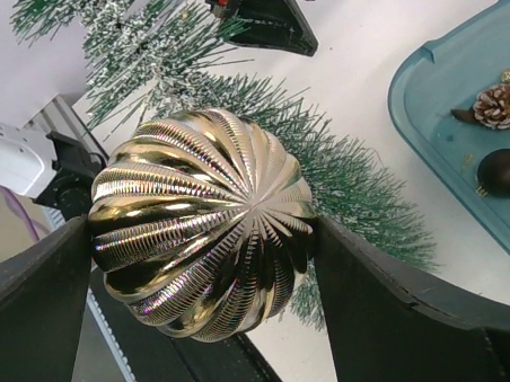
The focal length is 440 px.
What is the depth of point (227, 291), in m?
0.125
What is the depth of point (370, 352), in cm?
9.8
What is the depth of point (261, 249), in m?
0.126
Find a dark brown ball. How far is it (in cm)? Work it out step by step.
Position in the image: (507, 170)
Opposite edges: (507, 149), (507, 197)
Size in the image = 197 - 149 = 48 px
Physical size ≈ 4.5 cm
Depth = focal length × physical size / size in the image = 440 × 4.5 / 48 = 41.2 cm
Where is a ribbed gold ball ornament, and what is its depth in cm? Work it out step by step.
Position in the image: (203, 214)
Opposite edges: (140, 320), (262, 130)
Size in the image = √((262 - 140)² + (320 - 130)²) = 226 px
Physical size ≈ 7.0 cm
Depth = focal length × physical size / size in the image = 440 × 7.0 / 226 = 13.6 cm
